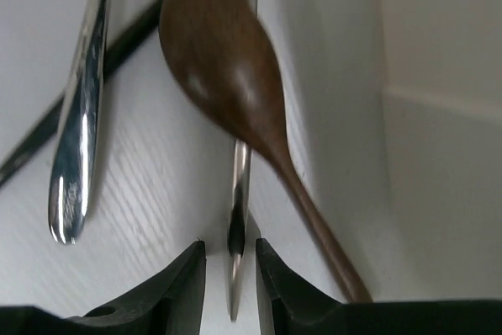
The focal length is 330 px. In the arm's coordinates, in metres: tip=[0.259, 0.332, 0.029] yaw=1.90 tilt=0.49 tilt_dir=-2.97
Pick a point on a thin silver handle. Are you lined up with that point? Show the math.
Thin silver handle: pixel (238, 192)
Where the gripper would land: (230, 246)
Offset right in the picture ≈ 0.005 m
Offset up in the picture ≈ 0.026 m
Picture right, in the arm's axes = (cos(yaw), sin(yaw)) = (cos(1.90), sin(1.90)) = (-0.323, 0.946)
Picture up, in the arm's axes = (-sin(yaw), cos(yaw)) = (-0.946, -0.323)
Move = offset right × picture right + offset up × picture up = 0.005 × (-0.323, 0.946) + 0.026 × (-0.946, -0.323) = (-0.026, -0.004) m
New position = tip + move = (0.259, 0.332) + (-0.026, -0.004) = (0.233, 0.328) m
Distance to move = √((-0.026)² + (-0.004)²) = 0.026 m
Lined up (within 0.02 m)? 0.026 ≥ 0.02, so no
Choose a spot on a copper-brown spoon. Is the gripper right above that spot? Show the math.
Copper-brown spoon: pixel (224, 66)
Where the gripper would land: (230, 246)
Offset right in the picture ≈ -0.001 m
Offset up in the picture ≈ 0.075 m
Picture right, in the arm's axes = (cos(yaw), sin(yaw)) = (cos(1.90), sin(1.90)) = (-0.323, 0.946)
Picture up, in the arm's axes = (-sin(yaw), cos(yaw)) = (-0.946, -0.323)
Move = offset right × picture right + offset up × picture up = -0.001 × (-0.323, 0.946) + 0.075 × (-0.946, -0.323) = (-0.071, -0.025) m
New position = tip + move = (0.259, 0.332) + (-0.071, -0.025) = (0.188, 0.307) m
Distance to move = √((-0.071)² + (-0.025)²) = 0.075 m
Lined up (within 0.02 m)? 0.075 ≥ 0.02, so no
